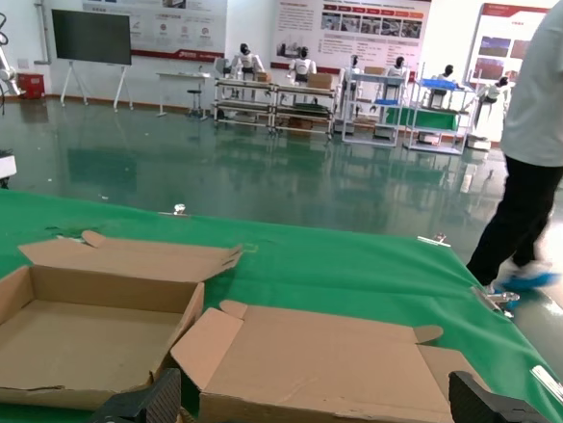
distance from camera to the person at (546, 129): 5 ft
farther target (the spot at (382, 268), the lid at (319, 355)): the spot at (382, 268)
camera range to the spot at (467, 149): 22 ft
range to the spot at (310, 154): 18 ft
